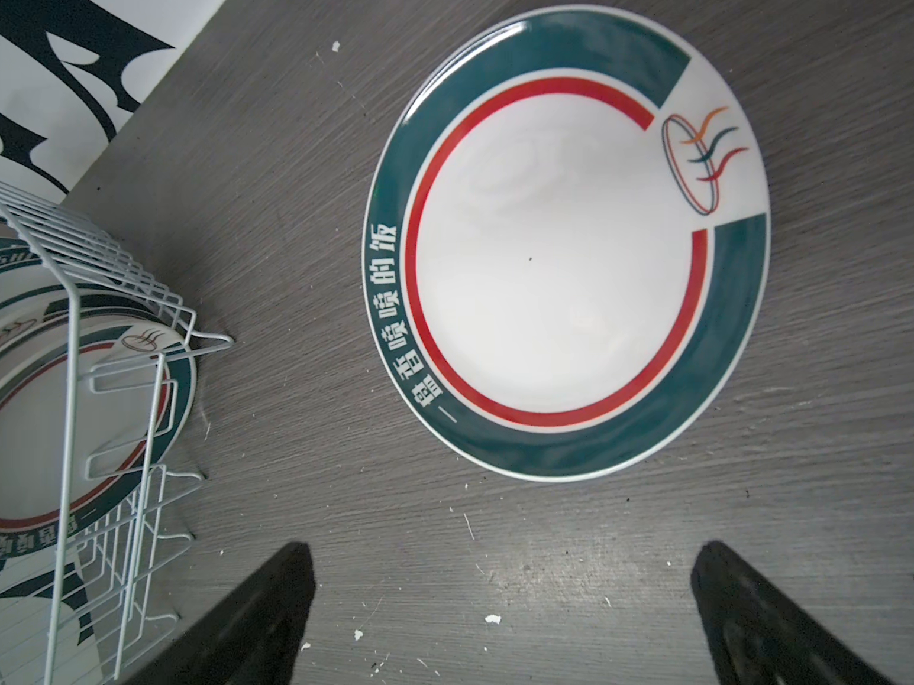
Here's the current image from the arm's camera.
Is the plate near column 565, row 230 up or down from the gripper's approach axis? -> up
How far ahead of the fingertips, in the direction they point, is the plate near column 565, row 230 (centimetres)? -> 13.6
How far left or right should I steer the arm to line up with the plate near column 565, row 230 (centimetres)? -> right 2.4
